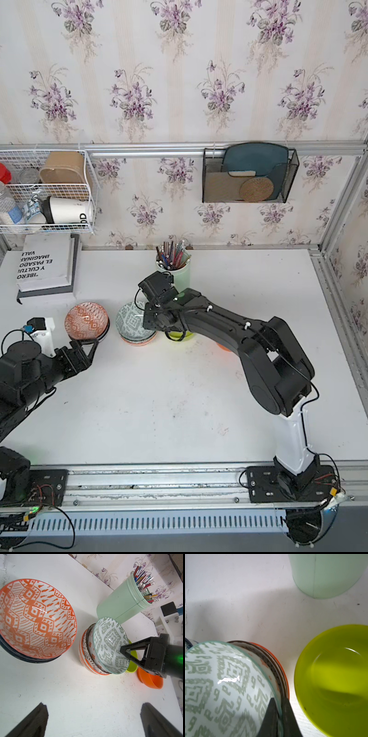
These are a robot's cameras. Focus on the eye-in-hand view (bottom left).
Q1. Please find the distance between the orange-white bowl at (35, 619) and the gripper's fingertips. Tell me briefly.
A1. The distance separating the orange-white bowl at (35, 619) from the fingertips is 18.4 centimetres.

